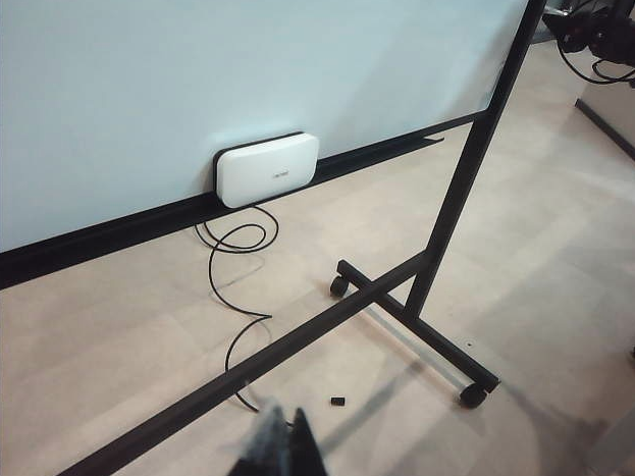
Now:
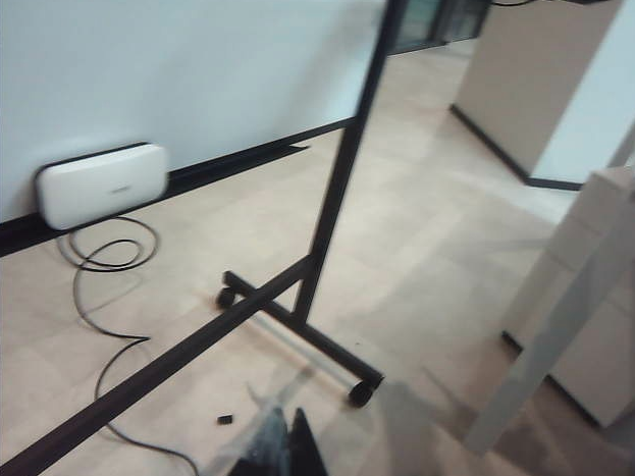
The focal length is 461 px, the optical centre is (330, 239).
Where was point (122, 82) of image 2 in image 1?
[290, 75]
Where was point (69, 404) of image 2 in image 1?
[202, 369]
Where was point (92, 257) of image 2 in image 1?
[223, 239]
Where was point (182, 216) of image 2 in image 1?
[301, 207]
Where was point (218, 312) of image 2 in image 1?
[332, 299]
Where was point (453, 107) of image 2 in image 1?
[579, 103]
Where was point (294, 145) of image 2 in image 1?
[427, 137]
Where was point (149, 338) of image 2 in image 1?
[271, 317]
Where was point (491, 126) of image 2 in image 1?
[628, 123]
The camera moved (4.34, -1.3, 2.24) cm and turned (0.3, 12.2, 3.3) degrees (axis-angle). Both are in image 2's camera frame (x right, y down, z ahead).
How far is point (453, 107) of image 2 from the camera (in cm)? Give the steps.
Same point in image 1: (579, 103)
Lens distortion: small
Without the rotation = (579, 103) rotated by (-0.3, -12.2, -3.3) degrees = (456, 106)
Parallax in x = 456 - 453 = 3 px, too small to triangulate
Depth by eye ~ 343.7 cm
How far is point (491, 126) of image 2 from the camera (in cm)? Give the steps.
Same point in image 1: (628, 123)
Lens distortion: small
Without the rotation = (628, 123) rotated by (-0.3, -12.2, -3.3) degrees = (498, 125)
Parallax in x = 498 - 491 = 7 px, too small to triangulate
Depth by eye ~ 293.9 cm
